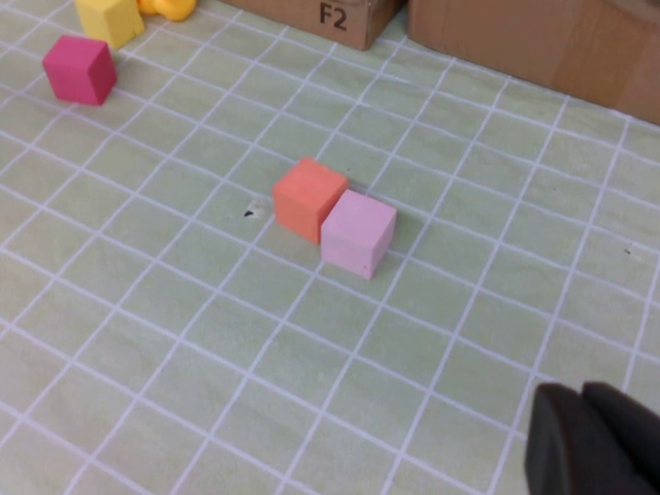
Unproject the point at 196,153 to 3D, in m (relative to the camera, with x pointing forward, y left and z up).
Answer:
(0.465, 0.097, 0.081)

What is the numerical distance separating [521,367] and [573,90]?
0.808 feet

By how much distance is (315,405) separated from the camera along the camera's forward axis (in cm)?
35.1

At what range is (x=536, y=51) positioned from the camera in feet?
1.58

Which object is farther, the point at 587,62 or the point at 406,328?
the point at 587,62

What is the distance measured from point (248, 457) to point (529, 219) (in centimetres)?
24.2

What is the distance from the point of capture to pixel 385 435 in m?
0.34

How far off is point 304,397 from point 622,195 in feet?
0.87

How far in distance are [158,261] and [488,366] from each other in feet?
0.71

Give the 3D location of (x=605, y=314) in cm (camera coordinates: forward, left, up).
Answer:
(38.4, -16.9, -3.2)

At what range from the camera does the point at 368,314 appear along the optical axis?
15.17 inches

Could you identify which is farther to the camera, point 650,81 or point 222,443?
point 650,81

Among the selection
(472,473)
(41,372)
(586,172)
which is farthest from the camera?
(586,172)

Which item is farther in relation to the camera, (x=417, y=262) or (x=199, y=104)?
(x=199, y=104)

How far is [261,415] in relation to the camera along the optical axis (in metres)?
0.35

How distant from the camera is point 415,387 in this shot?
0.36 m

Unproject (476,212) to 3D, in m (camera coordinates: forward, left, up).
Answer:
(0.430, -0.102, 0.034)

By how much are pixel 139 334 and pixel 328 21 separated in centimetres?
31.0

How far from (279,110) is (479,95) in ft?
0.52

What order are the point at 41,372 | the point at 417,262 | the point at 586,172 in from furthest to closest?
1. the point at 586,172
2. the point at 417,262
3. the point at 41,372

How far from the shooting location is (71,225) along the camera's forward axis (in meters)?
0.43

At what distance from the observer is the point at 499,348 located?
0.37 m

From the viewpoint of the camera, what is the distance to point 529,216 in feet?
1.41
